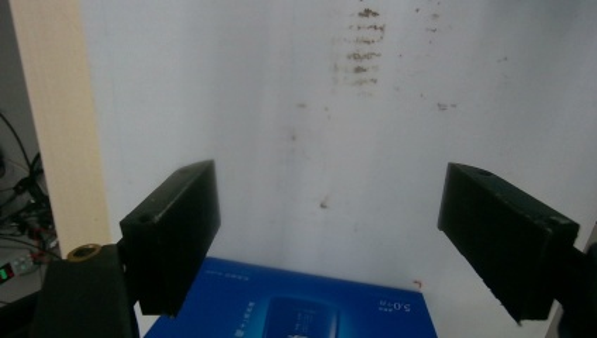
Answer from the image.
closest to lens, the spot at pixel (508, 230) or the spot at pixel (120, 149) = spot at pixel (508, 230)
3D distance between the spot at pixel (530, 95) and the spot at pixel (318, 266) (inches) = 10.1
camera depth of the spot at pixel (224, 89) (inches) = 11.3
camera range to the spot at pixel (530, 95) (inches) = 10.2
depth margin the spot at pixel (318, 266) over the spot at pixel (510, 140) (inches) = 2.5
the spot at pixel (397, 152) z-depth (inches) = 11.3
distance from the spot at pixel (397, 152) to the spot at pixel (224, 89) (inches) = 6.8
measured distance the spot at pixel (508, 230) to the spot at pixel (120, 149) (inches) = 13.5
